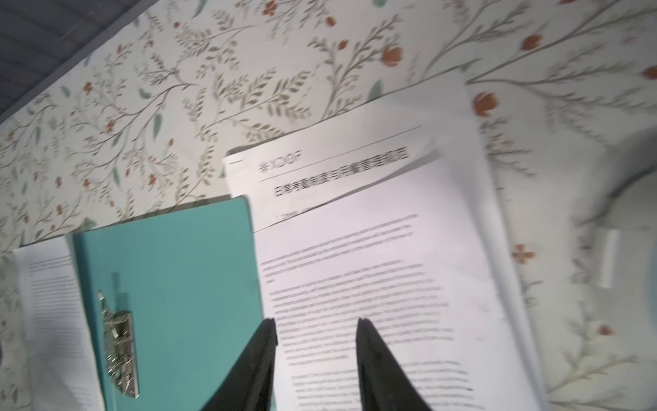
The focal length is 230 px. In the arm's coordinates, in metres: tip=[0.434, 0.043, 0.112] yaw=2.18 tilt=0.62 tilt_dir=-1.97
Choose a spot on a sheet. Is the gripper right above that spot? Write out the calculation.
Sheet: pixel (382, 256)
Where the gripper would land: (358, 271)
Offset right in the picture ≈ 0.019 m
Offset up in the picture ≈ 0.013 m
Picture right, in the arm's axes = (cos(yaw), sin(yaw)) = (cos(2.18), sin(2.18)) = (-0.572, 0.820)
Picture up, in the arm's axes = (-sin(yaw), cos(yaw)) = (-0.820, -0.572)
Move = offset right × picture right + offset up × picture up = 0.019 × (-0.572, 0.820) + 0.013 × (-0.820, -0.572) = (-0.022, 0.008) m
Goal = tip + move = (0.434, 0.043) + (-0.022, 0.008) = (0.412, 0.051) m
Length of the move = √((-0.022)² + 0.008²) = 0.023 m
Lined up (within 0.02 m)? 0.023 ≥ 0.02, so no
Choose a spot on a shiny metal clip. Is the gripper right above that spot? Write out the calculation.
Shiny metal clip: pixel (117, 321)
Where the gripper would land: (358, 271)
Offset right in the picture ≈ -0.308 m
Offset up in the picture ≈ -0.084 m
Picture right, in the arm's axes = (cos(yaw), sin(yaw)) = (cos(2.18), sin(2.18)) = (-0.572, 0.820)
Picture up, in the arm's axes = (-sin(yaw), cos(yaw)) = (-0.820, -0.572)
Move = offset right × picture right + offset up × picture up = -0.308 × (-0.572, 0.820) + (-0.084) × (-0.820, -0.572) = (0.245, -0.205) m
Goal = tip + move = (0.434, 0.043) + (0.245, -0.205) = (0.679, -0.162) m
Length of the move = √(0.245² + (-0.205)²) = 0.319 m
Lined up (within 0.02 m)? 0.319 ≥ 0.02, so no
